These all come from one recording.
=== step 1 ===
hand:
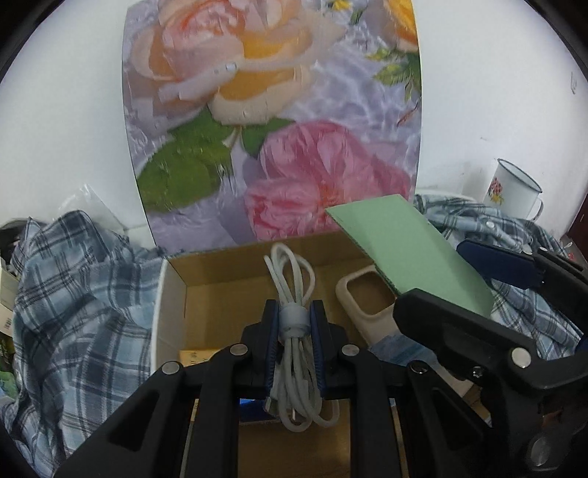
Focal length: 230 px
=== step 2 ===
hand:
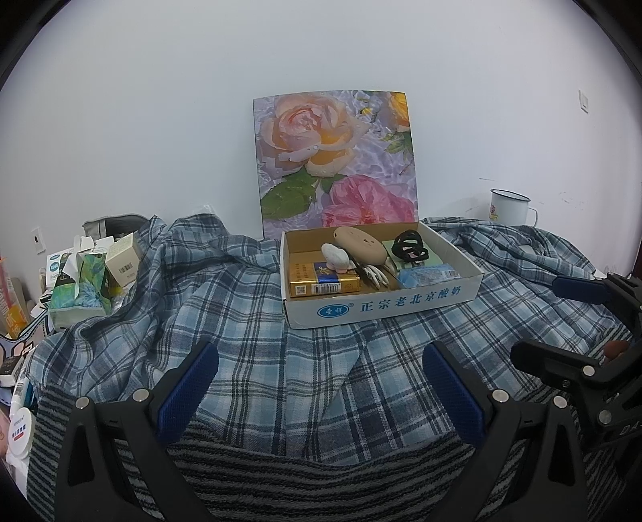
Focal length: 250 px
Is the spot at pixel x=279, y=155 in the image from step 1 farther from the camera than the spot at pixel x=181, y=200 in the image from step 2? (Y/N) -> N
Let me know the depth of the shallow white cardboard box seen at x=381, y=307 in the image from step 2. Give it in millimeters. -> 247 mm
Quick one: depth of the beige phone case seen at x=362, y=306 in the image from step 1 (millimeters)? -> 171 mm
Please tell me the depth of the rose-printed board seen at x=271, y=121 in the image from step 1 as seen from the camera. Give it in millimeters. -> 172 mm
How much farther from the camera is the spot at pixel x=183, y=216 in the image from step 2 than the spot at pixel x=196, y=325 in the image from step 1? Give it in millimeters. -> 307 mm
